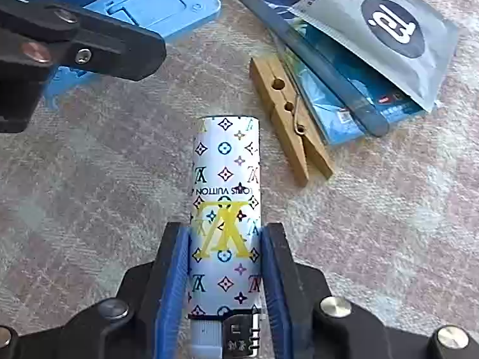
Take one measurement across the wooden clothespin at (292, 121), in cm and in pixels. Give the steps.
Actual size ≈ 4.7 cm
Edges: (264, 57), (309, 159)
Size in pixels = √((309 − 264)² + (159 − 57)²) = 111 px
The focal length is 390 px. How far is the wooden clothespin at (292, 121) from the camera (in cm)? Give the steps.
Depth = focal length × actual size / size in pixels = 390 × 4.7 / 111 = 16.5 cm
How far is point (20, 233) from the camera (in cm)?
15.3
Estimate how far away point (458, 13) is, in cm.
18.6
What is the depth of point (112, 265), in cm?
14.6
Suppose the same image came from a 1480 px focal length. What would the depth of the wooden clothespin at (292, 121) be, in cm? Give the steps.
Depth = focal length × actual size / size in pixels = 1480 × 4.7 / 111 = 62.7 cm
